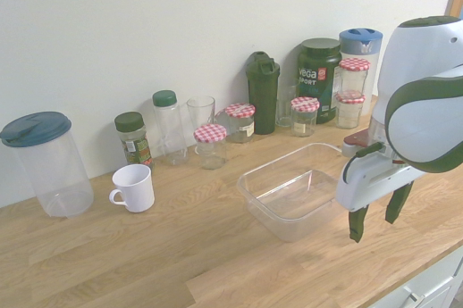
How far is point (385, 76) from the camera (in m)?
0.452
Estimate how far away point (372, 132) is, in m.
0.503
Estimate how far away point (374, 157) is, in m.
0.501
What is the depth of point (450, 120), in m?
0.324
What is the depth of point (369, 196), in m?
0.524
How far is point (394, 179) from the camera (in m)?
0.538
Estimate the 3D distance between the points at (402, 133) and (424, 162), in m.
0.037
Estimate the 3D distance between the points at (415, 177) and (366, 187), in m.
0.122
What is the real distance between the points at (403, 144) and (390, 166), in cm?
15.5
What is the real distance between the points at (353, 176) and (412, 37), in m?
0.186
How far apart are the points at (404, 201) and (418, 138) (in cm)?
29.3
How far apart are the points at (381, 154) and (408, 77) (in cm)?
11.6
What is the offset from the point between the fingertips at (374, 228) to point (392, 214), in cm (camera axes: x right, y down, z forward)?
3.6, -2.4, 0.5
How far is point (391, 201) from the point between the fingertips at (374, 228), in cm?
5.7
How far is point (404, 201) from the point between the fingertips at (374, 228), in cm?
7.0
